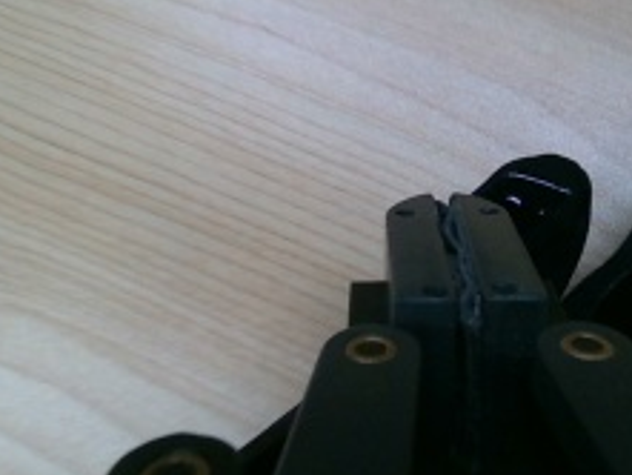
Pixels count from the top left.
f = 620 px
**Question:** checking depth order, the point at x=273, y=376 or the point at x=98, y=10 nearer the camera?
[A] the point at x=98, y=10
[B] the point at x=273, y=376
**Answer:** [B]

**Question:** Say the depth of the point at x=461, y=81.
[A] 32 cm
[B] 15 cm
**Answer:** [B]

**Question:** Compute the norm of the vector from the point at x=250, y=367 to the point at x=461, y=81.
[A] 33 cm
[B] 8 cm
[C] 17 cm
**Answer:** [B]

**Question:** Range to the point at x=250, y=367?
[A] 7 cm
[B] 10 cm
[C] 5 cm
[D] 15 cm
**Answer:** [D]

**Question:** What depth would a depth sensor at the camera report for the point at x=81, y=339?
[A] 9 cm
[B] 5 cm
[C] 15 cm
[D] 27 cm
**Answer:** [C]

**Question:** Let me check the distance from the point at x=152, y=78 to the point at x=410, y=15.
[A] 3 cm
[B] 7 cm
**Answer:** [B]

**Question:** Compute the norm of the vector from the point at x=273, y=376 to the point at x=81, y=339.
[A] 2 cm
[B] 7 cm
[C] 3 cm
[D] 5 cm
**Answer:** [D]

